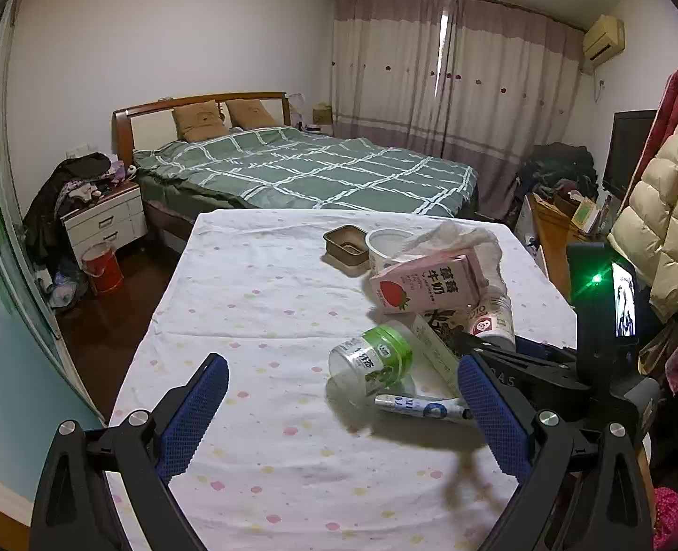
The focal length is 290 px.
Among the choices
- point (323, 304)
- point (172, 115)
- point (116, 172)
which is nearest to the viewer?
point (323, 304)

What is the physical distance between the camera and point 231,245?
43.8cm

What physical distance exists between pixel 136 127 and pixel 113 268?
1075 millimetres

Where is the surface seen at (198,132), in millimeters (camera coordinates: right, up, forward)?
(-1092, 1115, 1865)

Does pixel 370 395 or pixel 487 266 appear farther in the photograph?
pixel 487 266

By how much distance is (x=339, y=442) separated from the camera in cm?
20.4

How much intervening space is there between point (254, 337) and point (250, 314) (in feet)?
0.118

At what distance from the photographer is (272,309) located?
0.328 meters

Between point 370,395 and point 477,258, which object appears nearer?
point 370,395

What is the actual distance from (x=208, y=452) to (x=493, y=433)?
0.207 m

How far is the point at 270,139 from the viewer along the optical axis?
86.81 inches

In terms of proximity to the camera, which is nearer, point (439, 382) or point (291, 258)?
point (439, 382)

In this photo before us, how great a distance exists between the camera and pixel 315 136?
8.259 feet

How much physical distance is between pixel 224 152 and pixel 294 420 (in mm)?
2015

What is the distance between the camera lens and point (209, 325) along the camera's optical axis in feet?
0.976

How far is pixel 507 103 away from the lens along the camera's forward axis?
2208 millimetres

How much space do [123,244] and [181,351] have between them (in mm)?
1809

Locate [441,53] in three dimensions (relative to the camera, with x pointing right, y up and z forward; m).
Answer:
(1.098, 2.380, 2.277)

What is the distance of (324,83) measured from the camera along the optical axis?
3070 mm

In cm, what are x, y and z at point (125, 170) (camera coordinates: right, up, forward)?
(-151.7, 75.0, 154.2)

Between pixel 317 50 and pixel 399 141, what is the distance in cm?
158.9

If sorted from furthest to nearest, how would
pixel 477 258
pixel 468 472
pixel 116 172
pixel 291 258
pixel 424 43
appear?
pixel 424 43 → pixel 116 172 → pixel 291 258 → pixel 477 258 → pixel 468 472

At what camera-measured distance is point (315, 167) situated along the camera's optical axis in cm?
157.7
